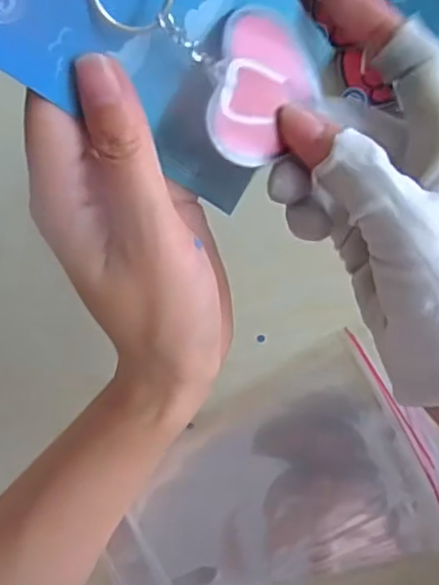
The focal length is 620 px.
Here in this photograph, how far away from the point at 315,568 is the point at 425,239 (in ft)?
0.748

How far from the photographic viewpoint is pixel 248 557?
35.3 centimetres

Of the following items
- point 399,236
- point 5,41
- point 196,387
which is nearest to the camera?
point 5,41

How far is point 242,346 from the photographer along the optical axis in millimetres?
371

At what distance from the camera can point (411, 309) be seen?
0.209m

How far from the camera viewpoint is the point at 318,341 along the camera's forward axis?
0.365 m

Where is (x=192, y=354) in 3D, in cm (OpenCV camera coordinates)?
(-0.9, 2.2, 22.0)

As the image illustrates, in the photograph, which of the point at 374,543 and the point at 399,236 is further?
the point at 374,543

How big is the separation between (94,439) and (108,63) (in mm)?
137

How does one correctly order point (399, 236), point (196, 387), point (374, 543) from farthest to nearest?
1. point (374, 543)
2. point (196, 387)
3. point (399, 236)

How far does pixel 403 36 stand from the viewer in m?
0.227

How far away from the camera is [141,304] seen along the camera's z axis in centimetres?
20.8

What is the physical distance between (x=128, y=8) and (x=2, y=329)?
0.845ft

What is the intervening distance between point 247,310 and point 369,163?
0.173 m

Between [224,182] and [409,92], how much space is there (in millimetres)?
79

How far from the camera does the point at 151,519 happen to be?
1.171ft

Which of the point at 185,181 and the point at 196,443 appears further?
the point at 196,443

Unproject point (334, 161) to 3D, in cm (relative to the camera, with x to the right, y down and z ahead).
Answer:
(3.9, -4.4, 21.2)

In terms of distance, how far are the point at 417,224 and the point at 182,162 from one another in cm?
9.1

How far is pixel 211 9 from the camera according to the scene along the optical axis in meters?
0.213

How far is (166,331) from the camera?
21.2 centimetres

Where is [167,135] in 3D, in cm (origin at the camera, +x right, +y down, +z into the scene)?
(-1.8, -5.6, 23.1)

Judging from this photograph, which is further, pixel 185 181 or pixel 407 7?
pixel 407 7
